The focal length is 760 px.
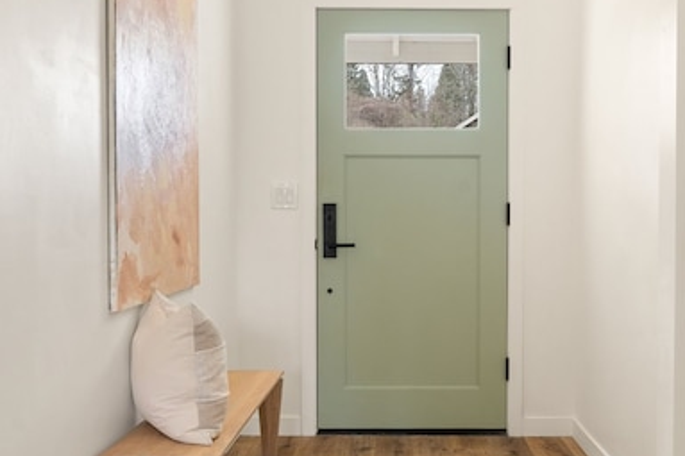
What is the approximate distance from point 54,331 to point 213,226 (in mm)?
1598

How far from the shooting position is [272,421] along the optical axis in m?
3.07

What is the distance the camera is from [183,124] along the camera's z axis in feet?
9.17

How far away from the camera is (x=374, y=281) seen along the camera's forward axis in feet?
12.4

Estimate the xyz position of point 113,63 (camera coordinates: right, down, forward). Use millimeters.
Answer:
(-618, -447, 2135)

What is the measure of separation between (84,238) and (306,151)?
191cm

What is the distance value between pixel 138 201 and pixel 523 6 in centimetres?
228

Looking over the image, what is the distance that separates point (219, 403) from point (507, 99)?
7.34ft

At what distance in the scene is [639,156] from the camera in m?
2.65

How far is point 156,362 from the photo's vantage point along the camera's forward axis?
2189 mm

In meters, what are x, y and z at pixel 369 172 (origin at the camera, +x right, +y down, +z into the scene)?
(0.14, -0.28, 3.78)

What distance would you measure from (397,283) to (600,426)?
3.86 feet

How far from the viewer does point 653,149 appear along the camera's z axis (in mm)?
2493

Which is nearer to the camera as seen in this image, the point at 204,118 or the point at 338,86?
the point at 204,118

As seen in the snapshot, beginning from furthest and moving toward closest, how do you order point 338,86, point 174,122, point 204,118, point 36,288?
point 338,86 → point 204,118 → point 174,122 → point 36,288

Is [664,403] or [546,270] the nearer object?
[664,403]

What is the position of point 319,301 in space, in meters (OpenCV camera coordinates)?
(-0.11, 0.37, 3.79)

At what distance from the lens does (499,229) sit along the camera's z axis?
147 inches

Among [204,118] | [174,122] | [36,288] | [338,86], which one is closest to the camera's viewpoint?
[36,288]

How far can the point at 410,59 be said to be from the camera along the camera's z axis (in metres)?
3.78

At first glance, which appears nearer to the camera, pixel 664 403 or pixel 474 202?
pixel 664 403

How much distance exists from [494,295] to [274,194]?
120 centimetres

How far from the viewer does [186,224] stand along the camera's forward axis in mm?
2816
